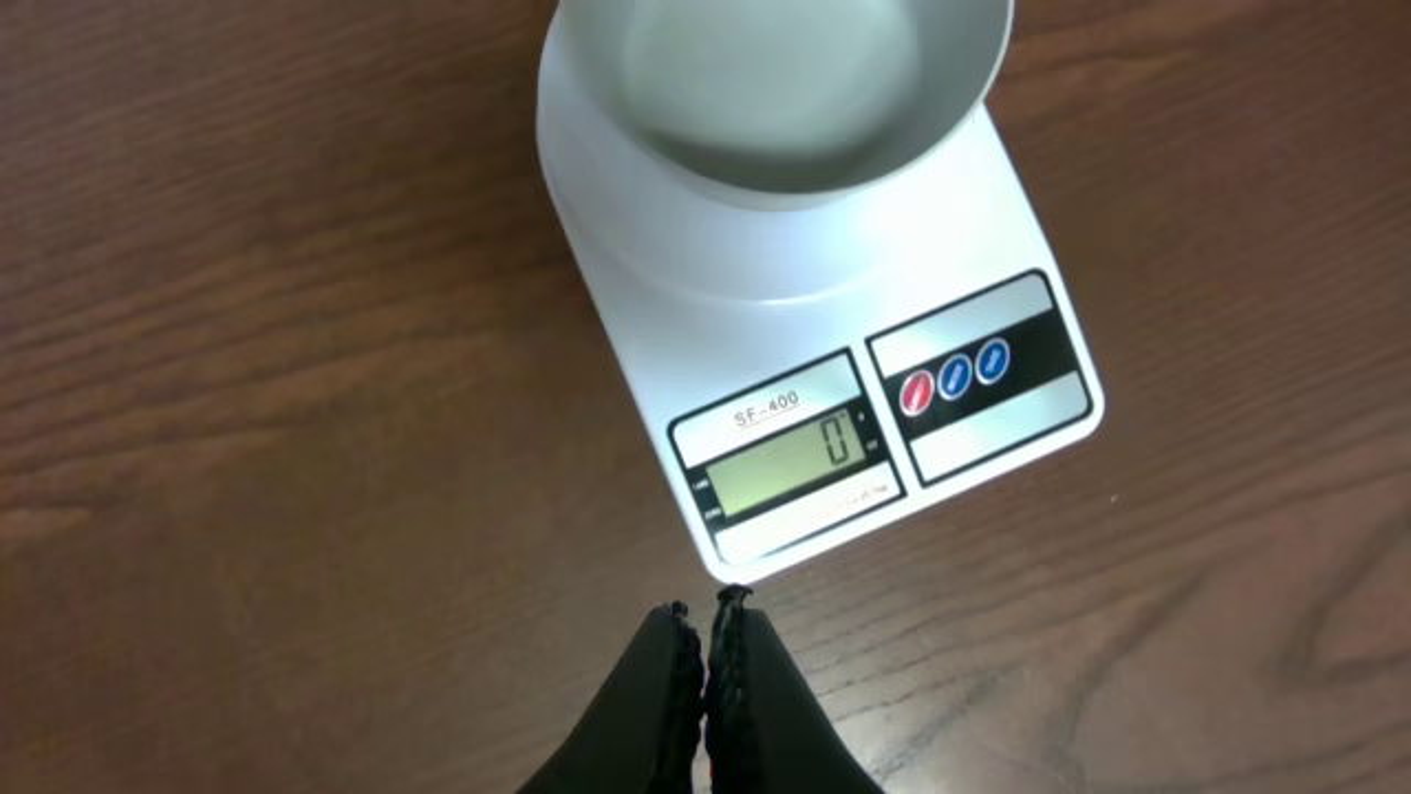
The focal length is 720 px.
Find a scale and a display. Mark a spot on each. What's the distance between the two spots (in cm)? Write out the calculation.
Scale: at (849, 345), depth ≈ 24.3 cm
Display: at (810, 451), depth ≈ 24.3 cm
Gap across the image ≈ 3.8 cm
Depth gap = 24.3 - 24.3 = 0.0 cm
Straight-line distance = √(gap across the image² + depth gap²) = √(3.8² + 0.0²) = 3.8 cm
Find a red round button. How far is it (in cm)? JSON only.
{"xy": [918, 389], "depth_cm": 24.5}
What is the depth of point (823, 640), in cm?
25.7
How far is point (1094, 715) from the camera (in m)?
0.256
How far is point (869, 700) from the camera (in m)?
0.255
